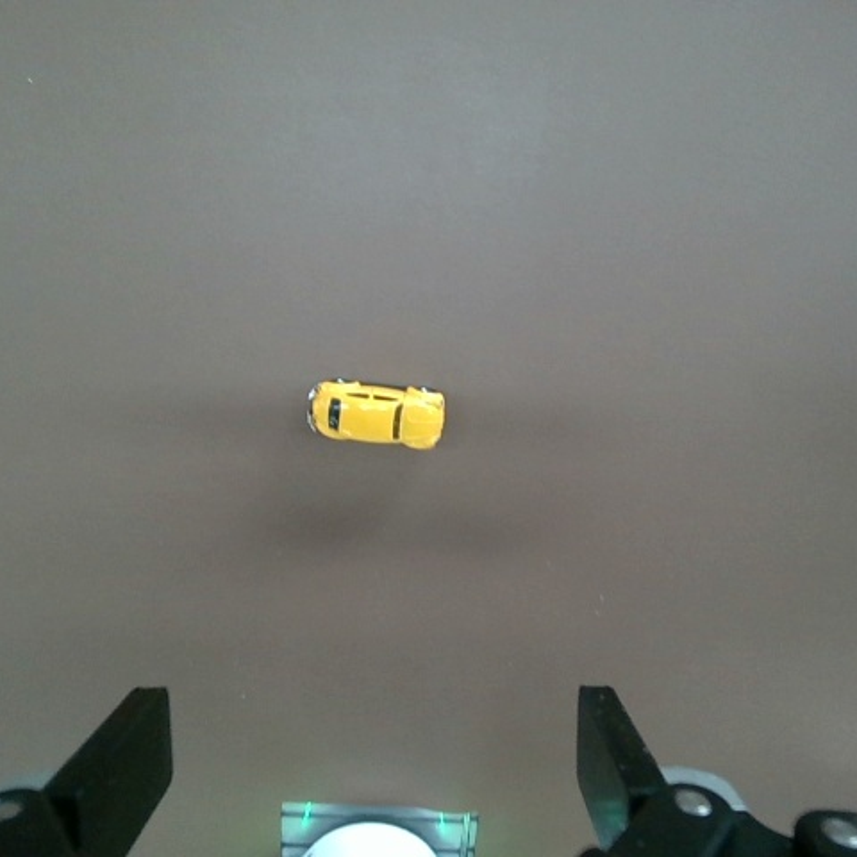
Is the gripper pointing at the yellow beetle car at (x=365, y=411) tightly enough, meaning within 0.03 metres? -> No.
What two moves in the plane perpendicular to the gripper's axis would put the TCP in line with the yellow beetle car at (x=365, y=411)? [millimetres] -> 33 millimetres left, then 48 millimetres up.
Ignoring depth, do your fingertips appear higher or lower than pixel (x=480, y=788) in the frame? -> Higher.
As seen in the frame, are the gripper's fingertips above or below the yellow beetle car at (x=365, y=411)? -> Below.
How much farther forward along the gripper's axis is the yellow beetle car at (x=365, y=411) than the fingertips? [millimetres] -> About 380 millimetres.
